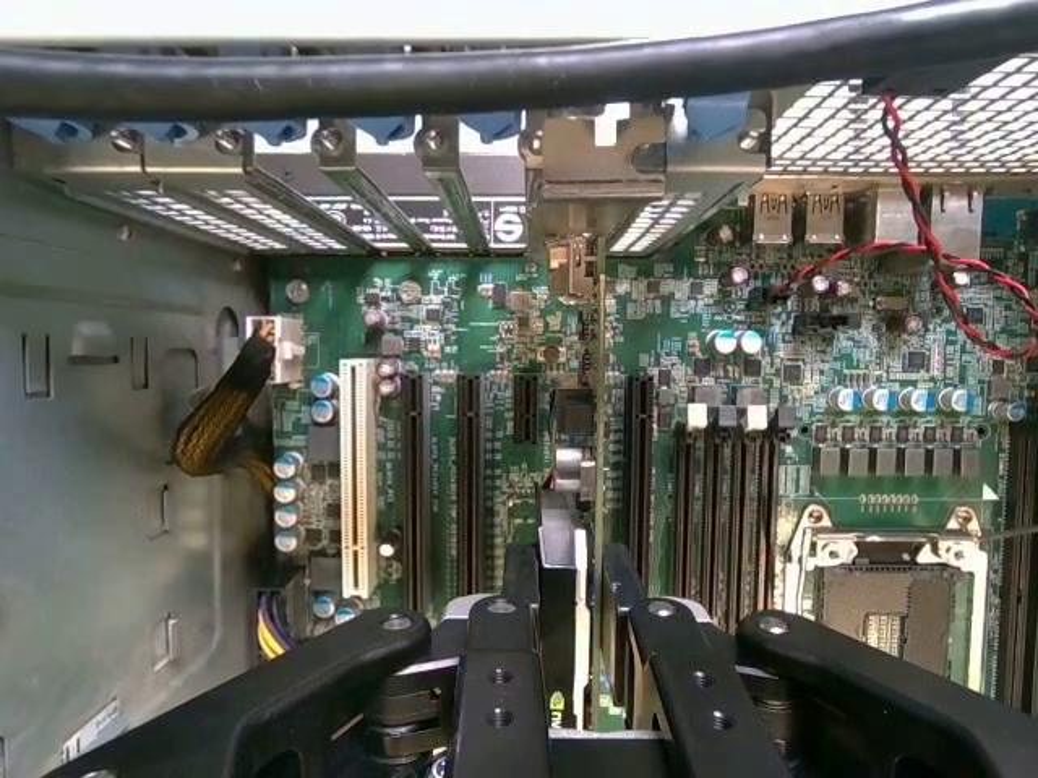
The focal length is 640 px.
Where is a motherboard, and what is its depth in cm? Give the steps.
Location: (805, 446)
Edges: (274, 399), (1010, 460)
Size in the image = √((1010 − 274)² + (460 − 399)²) = 739 px
Real size ≈ 27.6 cm
Depth = focal length × real size / size in the image = 640 × 27.6 / 739 = 23.9 cm
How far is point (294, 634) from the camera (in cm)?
22.6
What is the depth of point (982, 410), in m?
0.235
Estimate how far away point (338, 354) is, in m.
0.238
